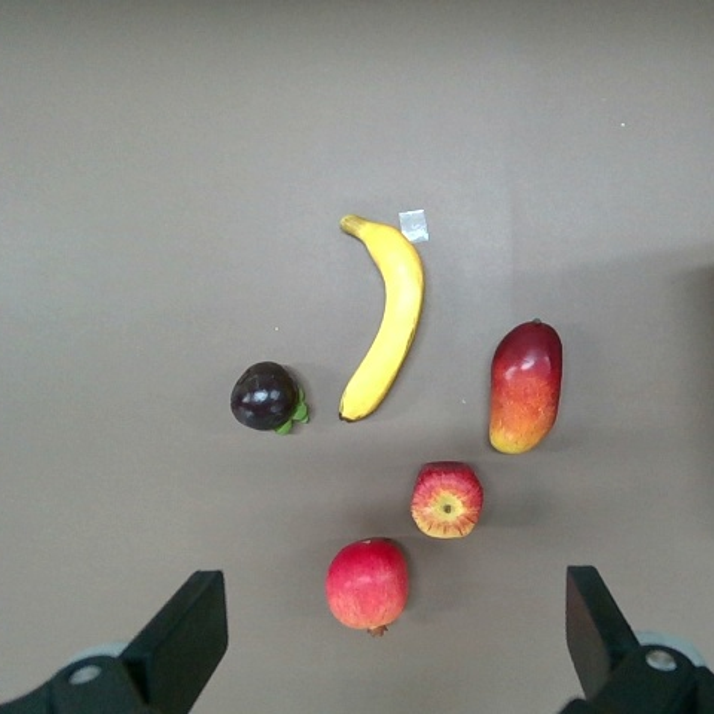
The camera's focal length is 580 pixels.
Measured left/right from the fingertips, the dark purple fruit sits 0.138 metres to the left.
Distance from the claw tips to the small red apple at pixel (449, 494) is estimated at 0.342 metres.
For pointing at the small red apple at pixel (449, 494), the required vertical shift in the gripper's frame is down.
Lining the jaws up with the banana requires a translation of 0.025 metres to the left and 0.123 metres up.
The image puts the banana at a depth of 0.510 metres.
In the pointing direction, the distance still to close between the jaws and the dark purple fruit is 0.344 metres.
